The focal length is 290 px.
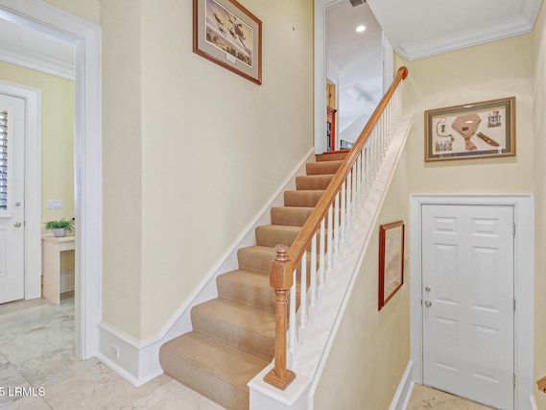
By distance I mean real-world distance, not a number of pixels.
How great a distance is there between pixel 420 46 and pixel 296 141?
1653mm

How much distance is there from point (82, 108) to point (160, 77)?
0.67 meters

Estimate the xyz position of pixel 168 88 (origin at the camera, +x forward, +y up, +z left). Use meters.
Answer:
(2.19, 0.86, 0.77)

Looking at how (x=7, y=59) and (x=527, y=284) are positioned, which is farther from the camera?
(x=7, y=59)

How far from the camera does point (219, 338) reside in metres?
2.13

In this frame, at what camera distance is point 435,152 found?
3.08m

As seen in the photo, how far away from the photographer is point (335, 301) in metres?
1.70

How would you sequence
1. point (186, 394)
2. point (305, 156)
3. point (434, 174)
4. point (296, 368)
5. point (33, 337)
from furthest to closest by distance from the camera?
point (305, 156), point (434, 174), point (33, 337), point (186, 394), point (296, 368)

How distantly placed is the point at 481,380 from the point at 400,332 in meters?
0.93

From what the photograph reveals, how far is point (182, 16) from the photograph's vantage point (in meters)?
2.29

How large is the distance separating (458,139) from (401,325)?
1.98 meters

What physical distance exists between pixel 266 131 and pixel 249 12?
45.8 inches

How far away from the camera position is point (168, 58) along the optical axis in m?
2.19

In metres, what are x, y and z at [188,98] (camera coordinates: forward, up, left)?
(2.34, 0.84, 0.67)

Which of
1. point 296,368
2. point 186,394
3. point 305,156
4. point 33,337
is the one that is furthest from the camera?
point 305,156

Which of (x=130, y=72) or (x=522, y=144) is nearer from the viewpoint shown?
(x=130, y=72)

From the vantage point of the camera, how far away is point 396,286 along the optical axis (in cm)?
273

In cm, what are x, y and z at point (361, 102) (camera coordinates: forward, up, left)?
(799, 280, -241)

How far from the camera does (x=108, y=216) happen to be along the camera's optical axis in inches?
89.0

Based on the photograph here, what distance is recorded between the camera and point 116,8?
2174 mm

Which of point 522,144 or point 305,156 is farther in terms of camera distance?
point 305,156

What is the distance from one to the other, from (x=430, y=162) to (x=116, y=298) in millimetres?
3203

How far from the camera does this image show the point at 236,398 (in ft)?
5.54
